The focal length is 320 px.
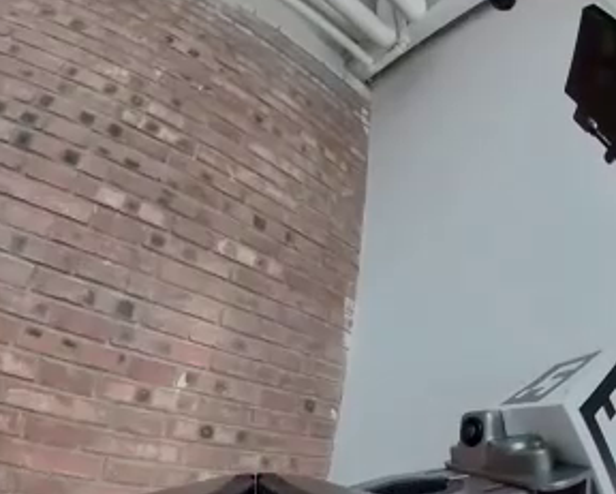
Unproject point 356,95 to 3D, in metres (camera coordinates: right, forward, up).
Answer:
(0.237, 1.546, 0.725)

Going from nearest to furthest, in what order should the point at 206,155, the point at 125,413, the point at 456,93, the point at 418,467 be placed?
the point at 125,413 < the point at 418,467 < the point at 206,155 < the point at 456,93

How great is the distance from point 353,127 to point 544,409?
143.7cm

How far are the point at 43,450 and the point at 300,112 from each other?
1.292 meters

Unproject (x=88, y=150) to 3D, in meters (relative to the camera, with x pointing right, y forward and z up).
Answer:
(-0.503, 0.669, 0.252)

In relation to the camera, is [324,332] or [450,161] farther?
[450,161]

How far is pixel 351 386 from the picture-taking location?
962 mm

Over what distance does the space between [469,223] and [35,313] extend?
114.4cm

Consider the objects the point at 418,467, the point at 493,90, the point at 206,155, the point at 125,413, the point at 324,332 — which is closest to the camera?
the point at 125,413

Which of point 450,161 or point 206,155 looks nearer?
point 206,155

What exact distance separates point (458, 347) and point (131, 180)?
935mm

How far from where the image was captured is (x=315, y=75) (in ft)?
4.496

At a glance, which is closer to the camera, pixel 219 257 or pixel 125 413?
pixel 125 413

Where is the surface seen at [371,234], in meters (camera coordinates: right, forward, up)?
(0.233, 1.218, 0.050)

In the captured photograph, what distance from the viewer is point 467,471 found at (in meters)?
0.150

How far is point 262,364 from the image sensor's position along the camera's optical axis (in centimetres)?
80.6

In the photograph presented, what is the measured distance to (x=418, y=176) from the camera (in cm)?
119.5

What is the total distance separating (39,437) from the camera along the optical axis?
41.8cm

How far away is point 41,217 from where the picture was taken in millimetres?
558

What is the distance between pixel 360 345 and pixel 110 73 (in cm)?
109.3

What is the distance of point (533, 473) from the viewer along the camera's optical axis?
11.2 cm

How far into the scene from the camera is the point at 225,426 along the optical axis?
2.251 ft

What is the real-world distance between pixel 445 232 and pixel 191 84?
89.1 cm
